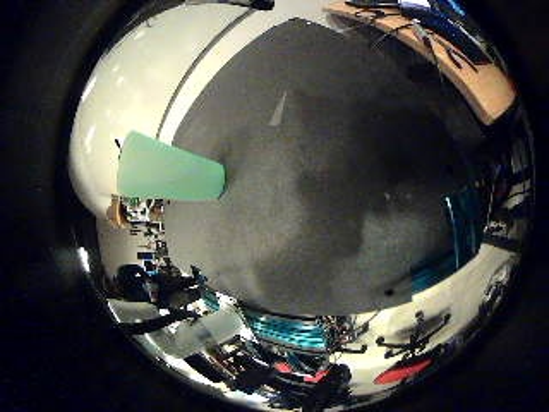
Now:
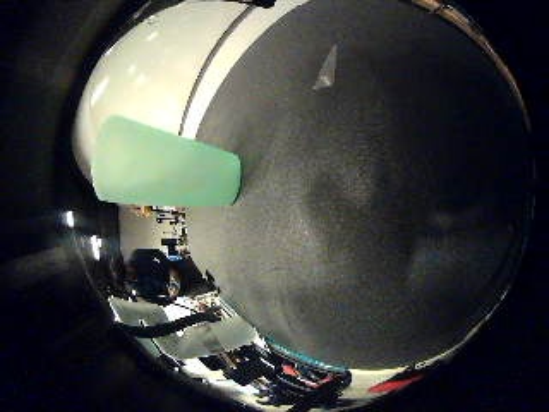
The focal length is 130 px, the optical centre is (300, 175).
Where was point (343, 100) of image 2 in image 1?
[283, 131]
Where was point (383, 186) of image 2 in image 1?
[297, 174]
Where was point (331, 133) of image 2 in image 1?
[276, 149]
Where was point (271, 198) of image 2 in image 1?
[245, 188]
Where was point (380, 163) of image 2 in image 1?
[296, 164]
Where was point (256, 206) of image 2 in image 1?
[236, 195]
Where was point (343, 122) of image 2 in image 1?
[282, 144]
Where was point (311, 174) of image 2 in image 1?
[266, 172]
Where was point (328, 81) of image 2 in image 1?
[276, 117]
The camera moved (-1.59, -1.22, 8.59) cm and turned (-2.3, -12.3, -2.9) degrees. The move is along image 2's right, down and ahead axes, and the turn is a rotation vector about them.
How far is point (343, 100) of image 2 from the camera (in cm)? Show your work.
Same point in image 1: (283, 131)
Lens distortion: too large to triangulate
Depth by eye ≈ 8.7 cm
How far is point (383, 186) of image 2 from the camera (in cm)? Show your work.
Same point in image 1: (297, 174)
Lens distortion: too large to triangulate
Depth by eye ≈ 6.3 cm
